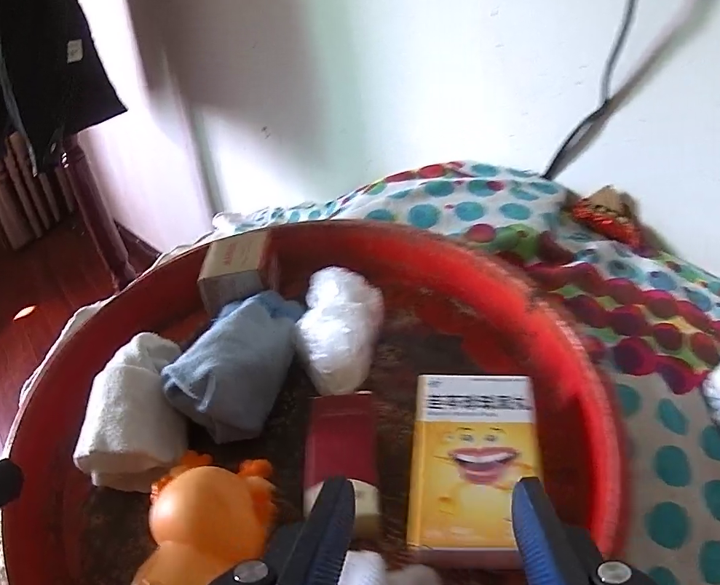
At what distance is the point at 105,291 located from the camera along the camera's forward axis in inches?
57.05

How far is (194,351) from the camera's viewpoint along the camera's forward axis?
210mm

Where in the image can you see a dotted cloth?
(694, 484)

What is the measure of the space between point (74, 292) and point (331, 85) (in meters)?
1.47

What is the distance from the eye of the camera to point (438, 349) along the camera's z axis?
0.26m

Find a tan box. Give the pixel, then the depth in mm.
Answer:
(236, 269), 269 mm

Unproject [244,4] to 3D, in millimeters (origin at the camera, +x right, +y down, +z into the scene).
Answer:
(-182, -426, 543)

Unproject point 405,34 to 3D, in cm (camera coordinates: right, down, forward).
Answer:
(3.5, -27.3, 41.2)

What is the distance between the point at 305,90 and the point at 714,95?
0.47 metres

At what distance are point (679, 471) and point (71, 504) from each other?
1.107 feet

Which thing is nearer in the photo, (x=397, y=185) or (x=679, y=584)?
(x=679, y=584)

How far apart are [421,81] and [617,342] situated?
0.33 m

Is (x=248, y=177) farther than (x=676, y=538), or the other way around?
(x=248, y=177)

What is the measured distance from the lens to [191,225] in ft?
3.57

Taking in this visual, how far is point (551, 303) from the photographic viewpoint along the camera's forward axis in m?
0.23

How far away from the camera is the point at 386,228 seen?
301mm

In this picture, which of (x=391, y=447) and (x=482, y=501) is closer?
(x=482, y=501)

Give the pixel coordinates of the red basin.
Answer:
(592,389)

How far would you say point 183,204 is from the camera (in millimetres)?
1048

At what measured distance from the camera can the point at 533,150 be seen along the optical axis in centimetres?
38.5
